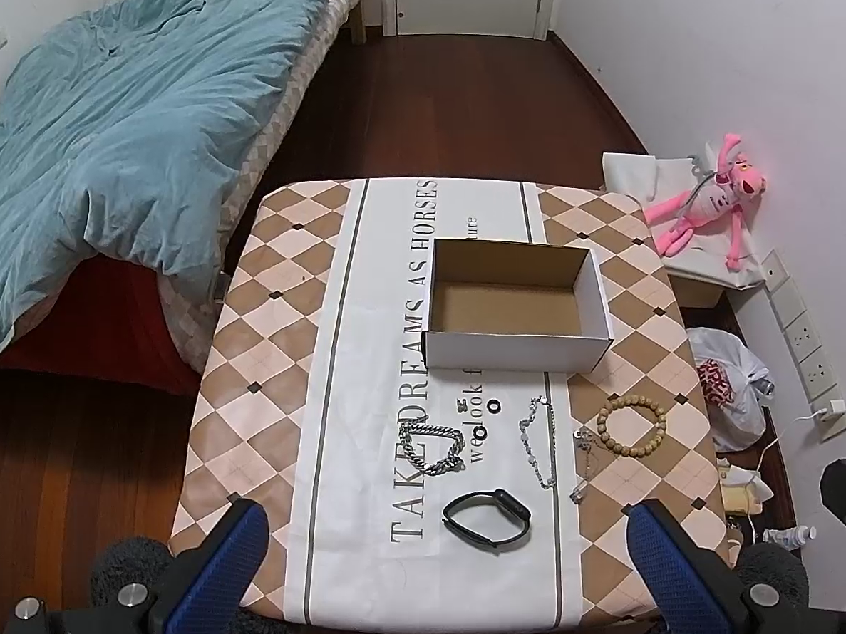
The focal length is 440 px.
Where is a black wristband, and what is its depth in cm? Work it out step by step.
Location: (499, 496)
Edges: (445, 526), (530, 515)
Apparent span = √((530 − 445)² + (526 − 515)²) = 86 px
Physical span ≈ 7.6 cm
Depth = focal length × physical span / apparent span = 440 × 7.6 / 86 = 38.9 cm
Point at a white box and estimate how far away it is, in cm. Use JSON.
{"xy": [514, 306], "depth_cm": 48.6}
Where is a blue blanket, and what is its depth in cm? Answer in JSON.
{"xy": [115, 142], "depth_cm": 40.2}
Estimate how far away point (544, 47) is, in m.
1.92
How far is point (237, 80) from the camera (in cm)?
56.8
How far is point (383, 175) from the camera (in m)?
1.26
